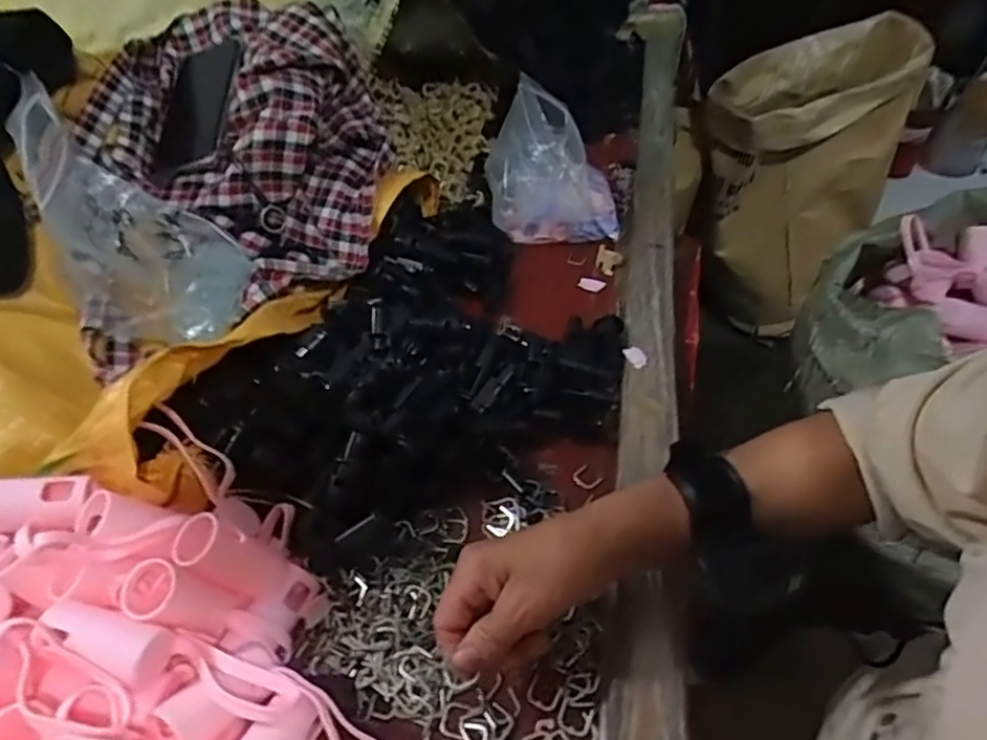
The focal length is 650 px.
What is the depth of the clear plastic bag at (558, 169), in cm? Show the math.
Edges: (526, 74), (526, 244)
Actual span ≈ 17.3 cm
Span in pixels = 244 - 74 = 170 px
Depth = focal length * actual span / span in pixels = 650 * 17.3 / 170 = 66.1 cm
